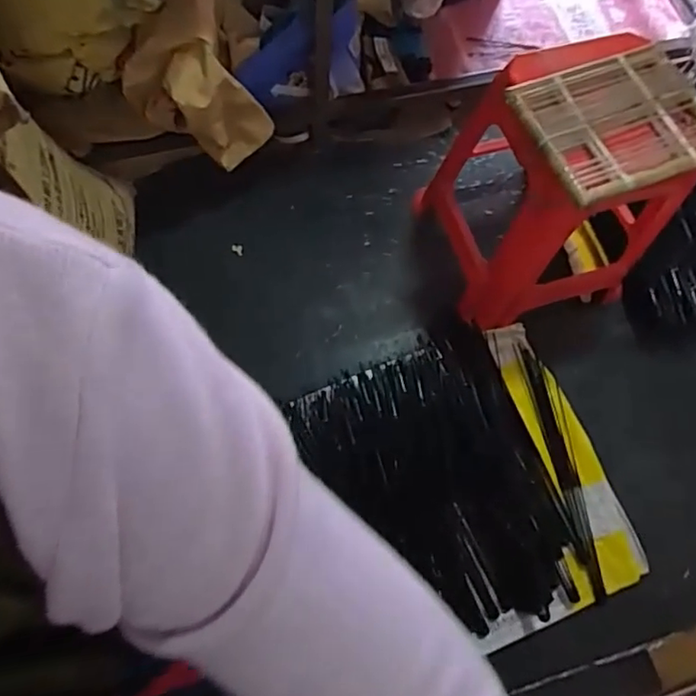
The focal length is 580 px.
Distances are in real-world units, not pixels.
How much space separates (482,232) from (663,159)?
51.2 cm

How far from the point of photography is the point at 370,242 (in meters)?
1.31

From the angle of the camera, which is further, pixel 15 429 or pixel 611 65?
pixel 611 65

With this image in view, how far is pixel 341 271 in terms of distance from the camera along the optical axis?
1282 millimetres

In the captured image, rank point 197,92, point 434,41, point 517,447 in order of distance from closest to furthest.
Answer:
point 197,92
point 517,447
point 434,41

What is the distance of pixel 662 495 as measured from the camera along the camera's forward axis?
1.16 m

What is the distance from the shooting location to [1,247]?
5.59 inches

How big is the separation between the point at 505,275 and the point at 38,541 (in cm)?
106.0

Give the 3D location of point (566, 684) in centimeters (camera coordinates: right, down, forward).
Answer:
(38.1, 58.4, 102.4)

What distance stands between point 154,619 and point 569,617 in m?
1.08

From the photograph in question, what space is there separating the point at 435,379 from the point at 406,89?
0.67m

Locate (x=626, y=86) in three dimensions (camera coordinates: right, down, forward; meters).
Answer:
(0.438, -0.413, 0.899)

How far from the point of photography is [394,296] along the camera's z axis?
1.27 metres

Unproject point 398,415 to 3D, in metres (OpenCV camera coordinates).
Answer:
(0.099, 0.131, 1.142)

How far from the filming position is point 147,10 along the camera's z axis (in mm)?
1007

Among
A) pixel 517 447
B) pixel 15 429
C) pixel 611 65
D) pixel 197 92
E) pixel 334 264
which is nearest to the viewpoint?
pixel 15 429

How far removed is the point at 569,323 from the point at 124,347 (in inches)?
49.26

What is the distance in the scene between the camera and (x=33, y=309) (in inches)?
5.63

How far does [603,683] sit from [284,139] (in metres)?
1.26

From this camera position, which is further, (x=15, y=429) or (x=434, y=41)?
(x=434, y=41)

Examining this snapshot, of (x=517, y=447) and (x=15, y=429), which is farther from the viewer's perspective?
(x=517, y=447)

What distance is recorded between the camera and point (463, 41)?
1500 mm

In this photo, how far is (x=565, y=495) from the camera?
3.780 ft
